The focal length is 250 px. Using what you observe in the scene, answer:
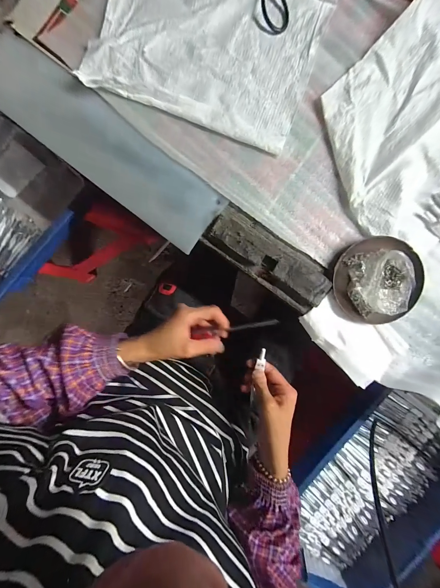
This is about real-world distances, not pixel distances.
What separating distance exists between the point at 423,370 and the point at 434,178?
26.5 centimetres

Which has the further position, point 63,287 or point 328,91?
point 63,287

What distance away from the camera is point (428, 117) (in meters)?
0.313

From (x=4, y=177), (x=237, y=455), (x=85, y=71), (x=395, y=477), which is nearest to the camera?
(x=85, y=71)

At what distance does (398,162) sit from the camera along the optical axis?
0.323 metres

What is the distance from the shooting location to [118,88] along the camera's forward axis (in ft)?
1.000

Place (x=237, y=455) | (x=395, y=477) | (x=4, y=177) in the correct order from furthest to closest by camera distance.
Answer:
1. (x=395, y=477)
2. (x=4, y=177)
3. (x=237, y=455)

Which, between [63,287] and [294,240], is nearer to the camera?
[294,240]

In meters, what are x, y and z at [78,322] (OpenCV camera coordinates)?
(-0.555, 0.112, 0.960)

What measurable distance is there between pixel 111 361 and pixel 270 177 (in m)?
0.321

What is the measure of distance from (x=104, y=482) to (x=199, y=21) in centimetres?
51.0

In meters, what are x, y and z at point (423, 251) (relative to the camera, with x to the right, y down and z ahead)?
(0.281, -0.059, 0.338)

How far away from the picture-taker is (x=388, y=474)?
1.645 ft

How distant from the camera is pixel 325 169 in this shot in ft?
1.089

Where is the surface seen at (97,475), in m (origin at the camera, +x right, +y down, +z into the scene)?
(-0.099, 0.147, 0.198)

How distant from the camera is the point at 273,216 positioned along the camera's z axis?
338mm

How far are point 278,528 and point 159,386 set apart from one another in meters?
0.249

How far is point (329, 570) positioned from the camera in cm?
53.8

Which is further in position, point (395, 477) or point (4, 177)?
point (395, 477)

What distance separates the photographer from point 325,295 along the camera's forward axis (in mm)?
338

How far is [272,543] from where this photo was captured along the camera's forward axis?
323 millimetres

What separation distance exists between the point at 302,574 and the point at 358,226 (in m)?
0.674

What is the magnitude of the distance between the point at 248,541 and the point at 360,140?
0.552m
